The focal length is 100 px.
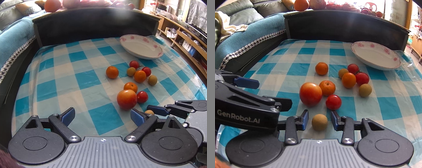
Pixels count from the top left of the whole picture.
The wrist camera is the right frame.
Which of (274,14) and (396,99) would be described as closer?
(396,99)

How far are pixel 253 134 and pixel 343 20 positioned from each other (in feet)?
1.417

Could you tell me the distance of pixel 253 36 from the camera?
11.51 inches

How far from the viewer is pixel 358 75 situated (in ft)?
0.634

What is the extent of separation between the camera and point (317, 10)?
0.312m

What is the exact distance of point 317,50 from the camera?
1.054 ft

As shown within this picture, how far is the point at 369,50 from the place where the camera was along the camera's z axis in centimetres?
29.9

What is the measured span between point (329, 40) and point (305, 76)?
0.249 metres

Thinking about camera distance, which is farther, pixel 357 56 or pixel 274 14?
pixel 274 14

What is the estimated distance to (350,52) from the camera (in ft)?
1.012

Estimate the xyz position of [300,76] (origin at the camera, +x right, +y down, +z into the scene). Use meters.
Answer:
(-0.047, -0.032, 0.230)

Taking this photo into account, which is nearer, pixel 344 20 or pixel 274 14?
pixel 344 20

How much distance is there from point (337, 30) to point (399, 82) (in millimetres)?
311

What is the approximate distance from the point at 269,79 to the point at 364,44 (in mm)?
340

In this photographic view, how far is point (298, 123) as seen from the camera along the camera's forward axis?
0.322 feet

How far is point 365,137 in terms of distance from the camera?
55 millimetres

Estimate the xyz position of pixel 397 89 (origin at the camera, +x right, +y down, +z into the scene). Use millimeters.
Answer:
(199, -2, 185)

